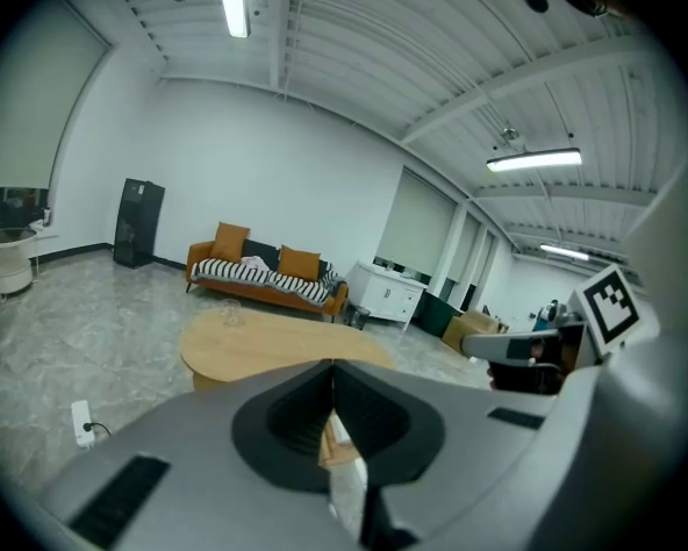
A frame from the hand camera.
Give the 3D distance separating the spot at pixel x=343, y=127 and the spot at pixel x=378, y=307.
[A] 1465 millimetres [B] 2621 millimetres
B

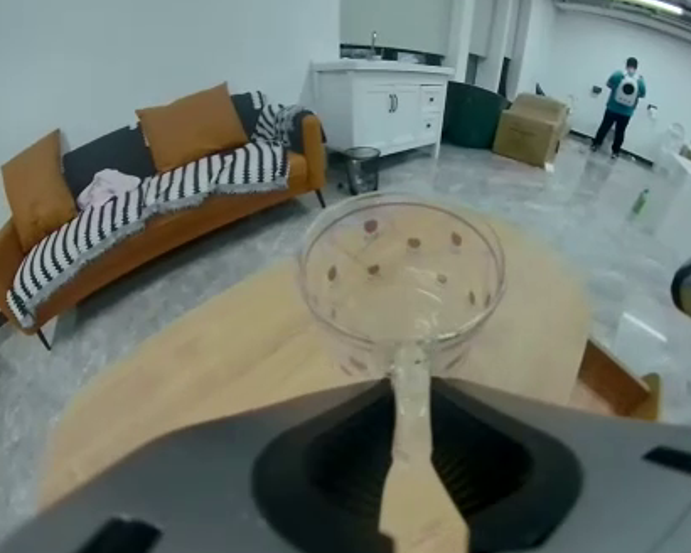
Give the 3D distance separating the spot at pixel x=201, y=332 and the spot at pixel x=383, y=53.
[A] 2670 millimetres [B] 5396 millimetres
A

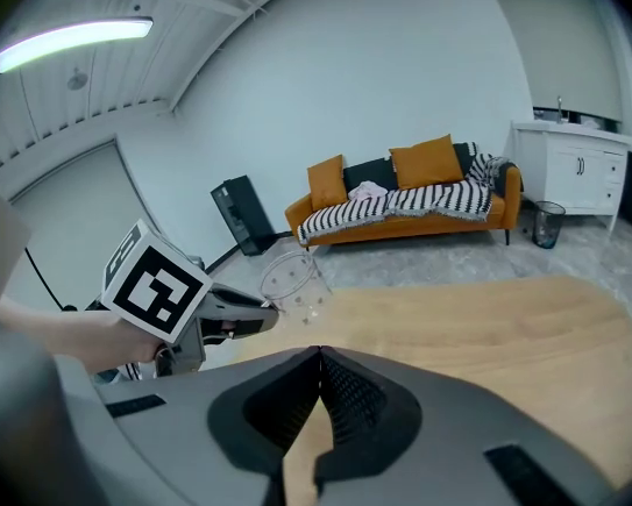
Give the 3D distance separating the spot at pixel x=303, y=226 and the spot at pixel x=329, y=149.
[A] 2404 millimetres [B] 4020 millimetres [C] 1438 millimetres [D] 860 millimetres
D

